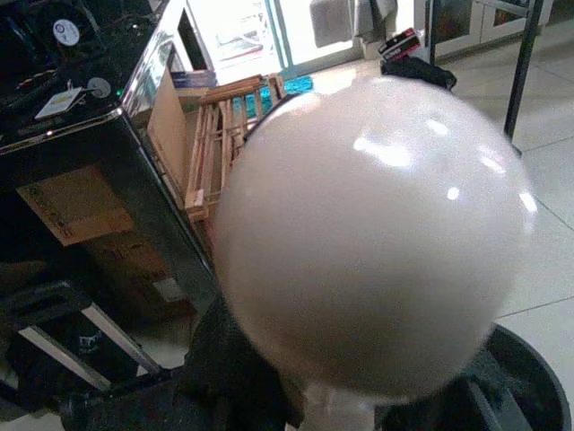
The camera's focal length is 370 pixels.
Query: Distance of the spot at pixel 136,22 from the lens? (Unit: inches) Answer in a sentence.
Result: The distance from the camera to the spot at pixel 136,22 is 34.1 inches.
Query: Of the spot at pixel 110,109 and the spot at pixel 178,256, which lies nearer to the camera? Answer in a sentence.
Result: For the spot at pixel 110,109 versus the spot at pixel 178,256, closer to the camera is the spot at pixel 110,109.
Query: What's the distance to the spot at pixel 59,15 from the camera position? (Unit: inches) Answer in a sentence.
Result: The spot at pixel 59,15 appears at a camera distance of 28.8 inches.
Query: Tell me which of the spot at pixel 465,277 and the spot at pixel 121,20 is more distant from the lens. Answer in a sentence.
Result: In terms of distance to the camera, between the spot at pixel 465,277 and the spot at pixel 121,20 the larger belongs to the spot at pixel 121,20.
